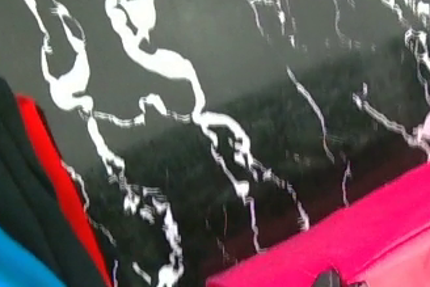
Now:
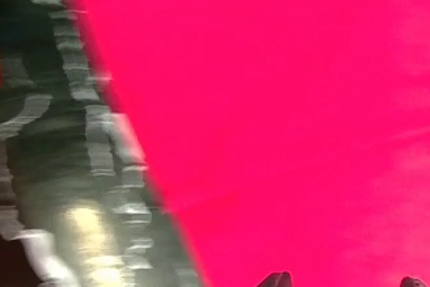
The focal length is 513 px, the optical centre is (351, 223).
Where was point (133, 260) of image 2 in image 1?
out of view
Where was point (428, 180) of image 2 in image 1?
out of view
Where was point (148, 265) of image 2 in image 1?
out of view
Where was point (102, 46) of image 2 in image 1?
out of view
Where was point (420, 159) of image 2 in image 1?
out of view
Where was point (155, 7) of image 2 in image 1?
out of view
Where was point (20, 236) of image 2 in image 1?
out of view
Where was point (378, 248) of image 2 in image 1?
out of view
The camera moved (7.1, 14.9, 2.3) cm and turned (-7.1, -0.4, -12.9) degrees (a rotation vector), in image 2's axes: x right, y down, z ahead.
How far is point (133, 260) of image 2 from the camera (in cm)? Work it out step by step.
Same point in image 1: out of view, so can't triangulate
Estimated depth ~ 27.8 cm
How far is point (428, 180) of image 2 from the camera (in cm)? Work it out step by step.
Same point in image 1: out of view, so can't triangulate
Estimated depth ~ 32.2 cm
